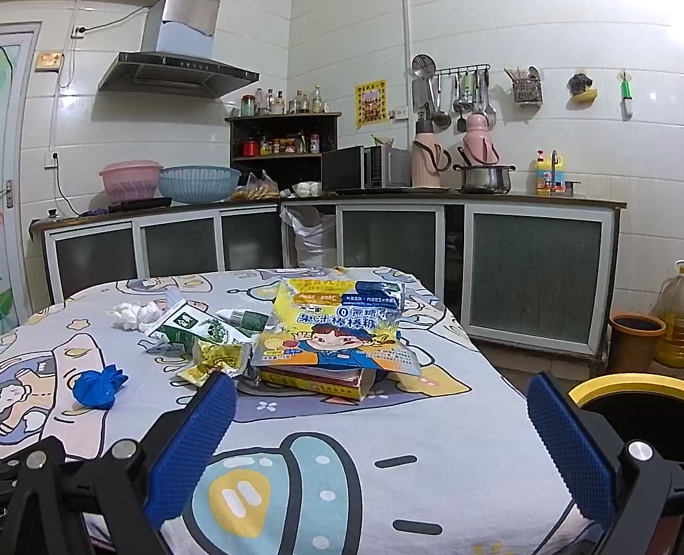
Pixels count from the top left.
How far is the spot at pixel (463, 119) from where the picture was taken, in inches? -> 72.7 inches
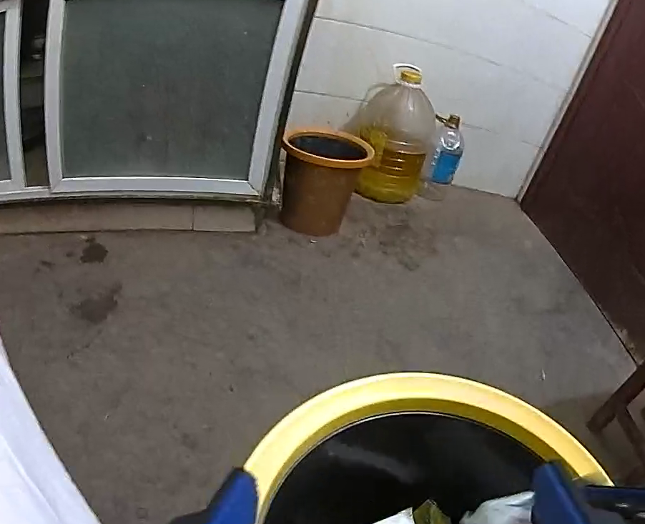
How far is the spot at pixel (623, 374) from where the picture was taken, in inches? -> 43.2 inches
